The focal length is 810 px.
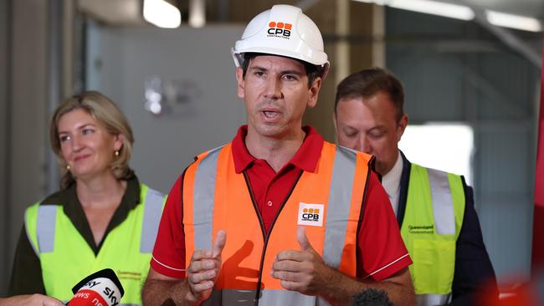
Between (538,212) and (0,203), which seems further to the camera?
(0,203)

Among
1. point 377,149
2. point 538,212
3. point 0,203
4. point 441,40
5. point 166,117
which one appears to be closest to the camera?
point 538,212

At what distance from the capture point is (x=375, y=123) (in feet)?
10.4

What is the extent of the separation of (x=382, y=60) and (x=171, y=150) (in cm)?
492

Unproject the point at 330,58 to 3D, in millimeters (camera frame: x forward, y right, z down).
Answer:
(9320, 673, -1099)

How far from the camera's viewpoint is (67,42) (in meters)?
6.16

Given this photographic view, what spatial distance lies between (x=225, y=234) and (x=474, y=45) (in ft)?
42.0

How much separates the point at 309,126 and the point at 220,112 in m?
3.90

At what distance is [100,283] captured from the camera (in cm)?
205

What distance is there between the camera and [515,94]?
14820 millimetres

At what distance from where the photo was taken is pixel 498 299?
2059 mm

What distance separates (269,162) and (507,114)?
13.0m

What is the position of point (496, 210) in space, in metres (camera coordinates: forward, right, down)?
(14.97, 4.18, 1.07)

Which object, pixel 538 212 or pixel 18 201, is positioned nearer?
pixel 538 212

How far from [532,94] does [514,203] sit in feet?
6.69

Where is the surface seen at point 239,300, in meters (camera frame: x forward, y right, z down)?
(2.53, -0.10, 0.46)

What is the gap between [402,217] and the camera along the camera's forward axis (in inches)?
127

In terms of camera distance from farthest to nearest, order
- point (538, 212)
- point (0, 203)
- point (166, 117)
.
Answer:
point (166, 117)
point (0, 203)
point (538, 212)

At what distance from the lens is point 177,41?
675cm

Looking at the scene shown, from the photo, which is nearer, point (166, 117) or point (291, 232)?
point (291, 232)

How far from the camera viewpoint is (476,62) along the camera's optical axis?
48.4 ft

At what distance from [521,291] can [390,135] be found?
71.8 inches

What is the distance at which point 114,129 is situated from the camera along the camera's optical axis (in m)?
3.74
